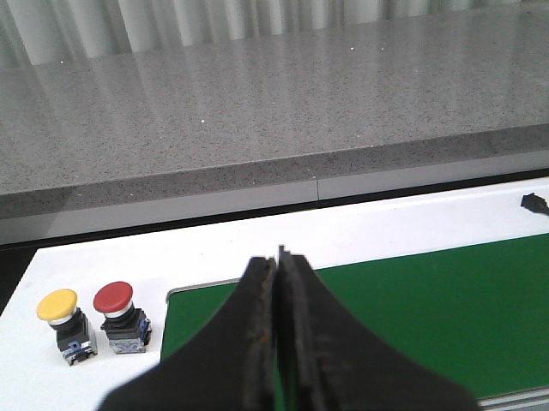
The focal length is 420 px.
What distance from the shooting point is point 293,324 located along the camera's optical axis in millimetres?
86

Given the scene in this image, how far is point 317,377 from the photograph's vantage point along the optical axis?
0.065 metres

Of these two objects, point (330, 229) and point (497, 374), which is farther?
point (330, 229)

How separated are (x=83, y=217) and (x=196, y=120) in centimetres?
23.1

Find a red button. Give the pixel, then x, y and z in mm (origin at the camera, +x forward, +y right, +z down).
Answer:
[118, 306], at (415, -153, 118)

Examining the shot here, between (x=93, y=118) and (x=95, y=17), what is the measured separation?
0.440 meters

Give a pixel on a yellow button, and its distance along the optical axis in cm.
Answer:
[62, 314], 41.5 cm

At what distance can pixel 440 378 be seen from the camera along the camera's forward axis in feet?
0.202

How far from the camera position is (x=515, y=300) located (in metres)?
0.371

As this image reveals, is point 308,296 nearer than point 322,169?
Yes

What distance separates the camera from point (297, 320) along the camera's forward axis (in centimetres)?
8.4

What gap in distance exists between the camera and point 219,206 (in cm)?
61.5

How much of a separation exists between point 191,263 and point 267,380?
501 mm

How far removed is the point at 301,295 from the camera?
0.300 feet

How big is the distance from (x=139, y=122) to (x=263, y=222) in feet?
0.951

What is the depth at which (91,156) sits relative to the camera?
630mm

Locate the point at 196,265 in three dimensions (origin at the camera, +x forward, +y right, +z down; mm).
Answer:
(551, -104, 104)

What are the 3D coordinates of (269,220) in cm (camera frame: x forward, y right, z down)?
(61.1, -0.8, 5.0)

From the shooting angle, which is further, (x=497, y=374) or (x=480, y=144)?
(x=480, y=144)
